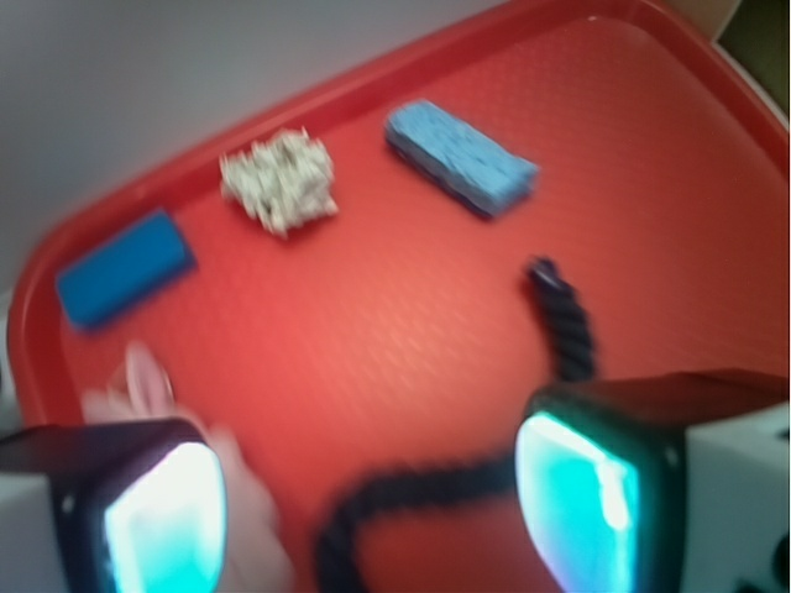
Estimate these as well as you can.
left or right: which way does the pale blue sponge seen at (465, 161) go to reach the blue block seen at (150, 253)? Answer: left
Is the gripper opening of 2.5 inches wide enough to fit around the pale blue sponge seen at (465, 161)? Answer: Yes
On the screen, which way vertically is the pale blue sponge seen at (465, 161) from the blue block seen at (150, 253)? Up or down? Answer: up
